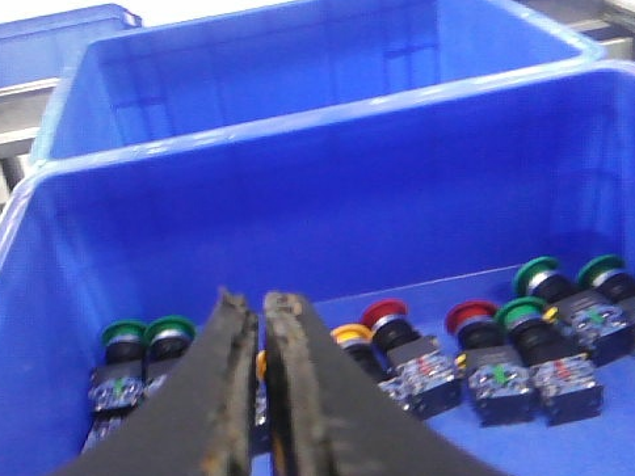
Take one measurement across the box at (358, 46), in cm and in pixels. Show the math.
True size ~ 42.5 cm
Opposite edges: (48, 104), (537, 13)
Apparent size = sqrt((537 - 48)**2 + (104 - 13)**2) = 497 px
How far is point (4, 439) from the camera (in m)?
0.300
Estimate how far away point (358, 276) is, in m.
0.498
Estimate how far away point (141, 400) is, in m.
0.418
